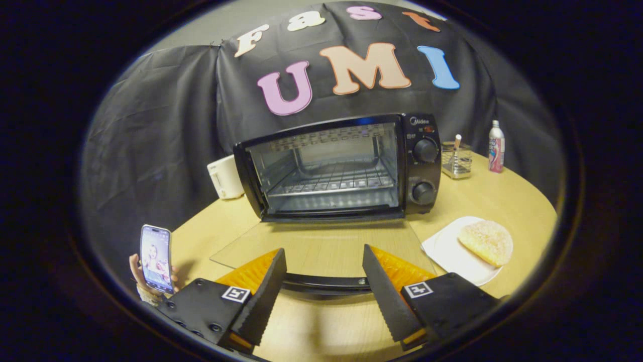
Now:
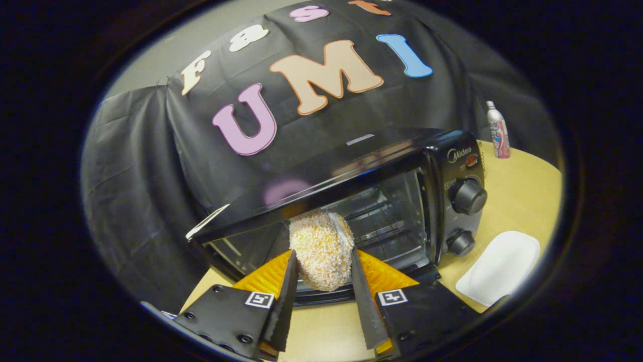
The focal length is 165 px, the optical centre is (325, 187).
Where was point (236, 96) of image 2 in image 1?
[284, 67]
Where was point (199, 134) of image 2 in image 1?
[242, 90]
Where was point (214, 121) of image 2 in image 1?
[258, 83]
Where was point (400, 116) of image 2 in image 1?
hidden
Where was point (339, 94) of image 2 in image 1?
[370, 85]
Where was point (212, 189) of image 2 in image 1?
[238, 137]
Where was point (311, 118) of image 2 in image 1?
[342, 98]
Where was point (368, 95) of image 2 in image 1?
[394, 92]
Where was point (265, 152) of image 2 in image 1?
[296, 115]
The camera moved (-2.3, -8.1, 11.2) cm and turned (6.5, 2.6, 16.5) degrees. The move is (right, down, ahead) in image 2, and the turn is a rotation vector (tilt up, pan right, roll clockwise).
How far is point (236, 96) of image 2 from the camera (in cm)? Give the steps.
Match in image 1: (284, 67)
Lens distortion: too large to triangulate
Estimated depth ≈ 51.3 cm
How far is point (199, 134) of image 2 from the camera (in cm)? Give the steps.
Match in image 1: (242, 90)
Lens distortion: too large to triangulate
Estimated depth ≈ 58.4 cm
